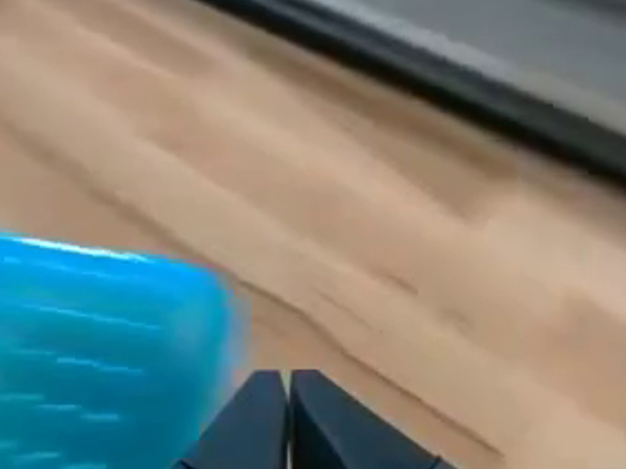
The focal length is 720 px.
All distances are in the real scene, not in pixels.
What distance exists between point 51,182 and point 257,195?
111 mm

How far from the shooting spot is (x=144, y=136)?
375 millimetres

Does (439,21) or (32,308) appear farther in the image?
(439,21)

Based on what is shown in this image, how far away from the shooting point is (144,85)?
1.307 ft

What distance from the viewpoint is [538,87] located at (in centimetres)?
34.9

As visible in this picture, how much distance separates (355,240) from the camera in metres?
0.324

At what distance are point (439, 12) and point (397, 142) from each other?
3.86 inches

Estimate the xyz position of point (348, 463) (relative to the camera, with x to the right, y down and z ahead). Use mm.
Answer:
(4, 24, 75)

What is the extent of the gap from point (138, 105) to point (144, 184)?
0.058 meters

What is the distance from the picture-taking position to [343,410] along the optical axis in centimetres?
9.0

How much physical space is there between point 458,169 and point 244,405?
0.266m

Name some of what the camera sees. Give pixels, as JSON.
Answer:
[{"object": "box", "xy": [25, 401]}]

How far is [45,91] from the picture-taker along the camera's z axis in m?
0.406

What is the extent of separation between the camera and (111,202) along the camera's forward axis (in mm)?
351

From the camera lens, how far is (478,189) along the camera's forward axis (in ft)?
1.091

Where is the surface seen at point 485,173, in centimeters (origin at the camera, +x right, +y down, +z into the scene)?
(7.6, -2.7, 33.7)

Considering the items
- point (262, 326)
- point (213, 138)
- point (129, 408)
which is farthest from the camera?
point (213, 138)

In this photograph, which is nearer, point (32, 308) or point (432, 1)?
point (32, 308)
